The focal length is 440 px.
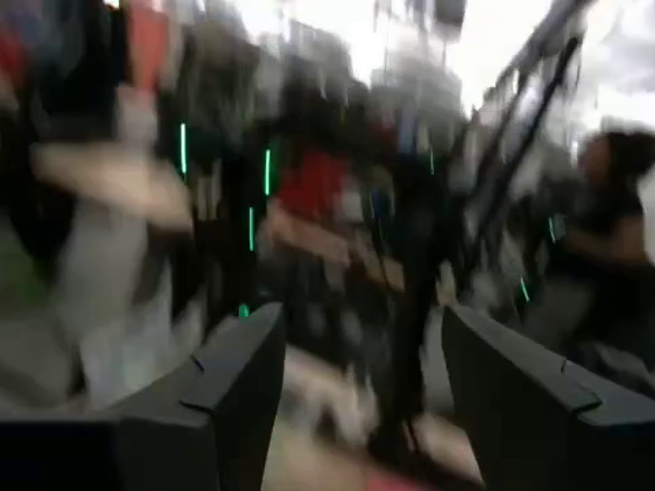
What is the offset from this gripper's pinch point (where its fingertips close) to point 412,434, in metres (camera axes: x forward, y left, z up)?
(0.565, -0.121, -0.271)

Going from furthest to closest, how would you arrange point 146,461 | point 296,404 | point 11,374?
point 11,374 → point 296,404 → point 146,461

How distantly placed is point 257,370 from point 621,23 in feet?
16.357

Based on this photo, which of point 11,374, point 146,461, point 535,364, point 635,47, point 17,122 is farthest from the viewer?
point 635,47

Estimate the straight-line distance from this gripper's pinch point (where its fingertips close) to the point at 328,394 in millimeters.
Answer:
750

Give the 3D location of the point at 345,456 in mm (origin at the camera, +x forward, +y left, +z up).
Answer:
(687, -29, -331)

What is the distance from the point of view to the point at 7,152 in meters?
2.838

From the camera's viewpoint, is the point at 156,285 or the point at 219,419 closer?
the point at 219,419

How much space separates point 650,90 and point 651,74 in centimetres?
13.8

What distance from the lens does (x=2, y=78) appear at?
254.3cm

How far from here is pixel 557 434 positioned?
0.203 feet

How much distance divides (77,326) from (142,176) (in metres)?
0.880

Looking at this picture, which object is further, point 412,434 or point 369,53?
point 369,53

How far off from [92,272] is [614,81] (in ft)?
15.126

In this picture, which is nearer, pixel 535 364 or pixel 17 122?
pixel 535 364

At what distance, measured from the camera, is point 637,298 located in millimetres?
2345

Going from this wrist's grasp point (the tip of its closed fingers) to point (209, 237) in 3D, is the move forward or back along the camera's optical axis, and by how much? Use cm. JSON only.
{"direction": "forward", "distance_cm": 31.6}

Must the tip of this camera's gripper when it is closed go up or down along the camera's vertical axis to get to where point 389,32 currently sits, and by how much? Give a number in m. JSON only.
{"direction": "up", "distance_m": 2.284}

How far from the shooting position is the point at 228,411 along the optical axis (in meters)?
0.062

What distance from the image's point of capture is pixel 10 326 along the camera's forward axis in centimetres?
196.2

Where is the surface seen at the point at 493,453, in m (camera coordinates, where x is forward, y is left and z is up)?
(0.080, -0.031, -0.038)

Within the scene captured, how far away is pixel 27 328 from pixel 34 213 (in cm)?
128.3

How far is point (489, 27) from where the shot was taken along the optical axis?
4332mm

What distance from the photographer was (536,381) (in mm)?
67

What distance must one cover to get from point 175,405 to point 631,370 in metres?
2.802

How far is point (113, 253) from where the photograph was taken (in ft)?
9.686

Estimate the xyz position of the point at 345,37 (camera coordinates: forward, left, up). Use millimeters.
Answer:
(4739, -197, 2232)
